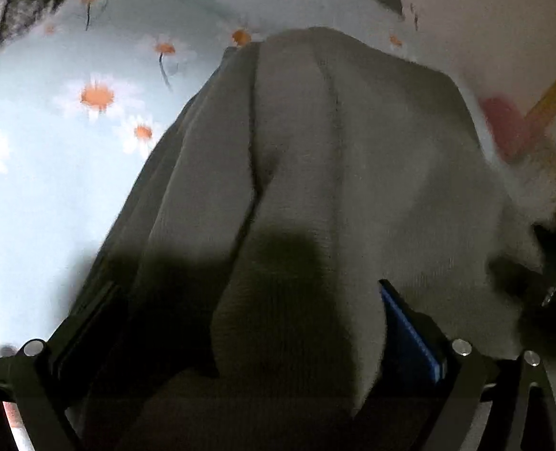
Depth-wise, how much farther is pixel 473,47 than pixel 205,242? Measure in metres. 0.785 m.
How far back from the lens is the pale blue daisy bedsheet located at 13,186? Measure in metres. 0.104 m.
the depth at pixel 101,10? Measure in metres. 0.206 m.
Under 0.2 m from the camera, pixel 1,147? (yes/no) Yes.
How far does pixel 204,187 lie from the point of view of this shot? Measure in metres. 0.108 m.
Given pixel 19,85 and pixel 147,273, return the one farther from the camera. Pixel 19,85.
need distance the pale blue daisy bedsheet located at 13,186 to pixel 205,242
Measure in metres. 0.110 m.
